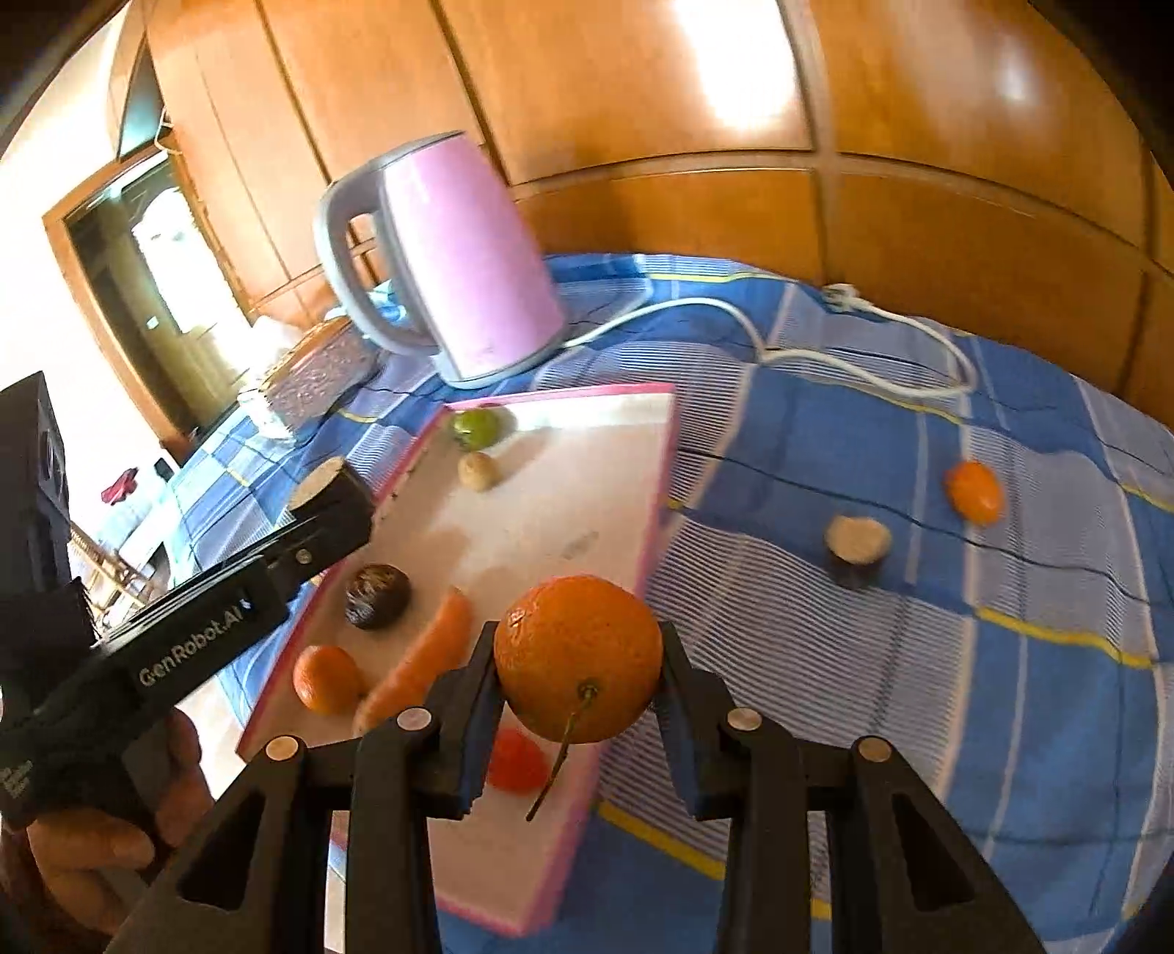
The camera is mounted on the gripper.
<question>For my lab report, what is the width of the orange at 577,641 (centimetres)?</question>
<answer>approx. 3.7 cm</answer>
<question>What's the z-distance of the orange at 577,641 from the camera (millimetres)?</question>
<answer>approx. 92 mm</answer>
